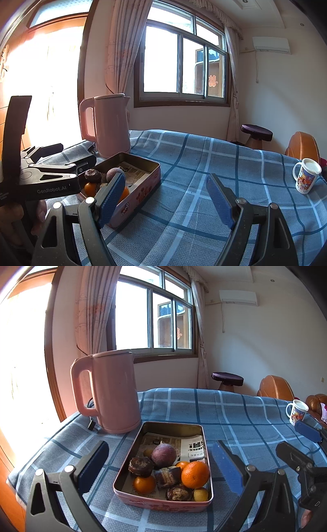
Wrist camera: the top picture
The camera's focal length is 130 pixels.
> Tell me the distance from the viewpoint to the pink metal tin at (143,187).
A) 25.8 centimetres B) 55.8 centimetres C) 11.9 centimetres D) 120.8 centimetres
A
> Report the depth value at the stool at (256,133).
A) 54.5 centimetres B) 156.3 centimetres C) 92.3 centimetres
B
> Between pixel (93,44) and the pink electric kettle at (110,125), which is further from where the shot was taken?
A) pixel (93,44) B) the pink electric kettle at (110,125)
A
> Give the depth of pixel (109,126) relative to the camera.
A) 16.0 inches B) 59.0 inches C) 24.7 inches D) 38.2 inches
A
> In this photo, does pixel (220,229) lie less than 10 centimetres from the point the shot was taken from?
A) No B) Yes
A
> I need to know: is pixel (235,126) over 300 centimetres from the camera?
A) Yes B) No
B
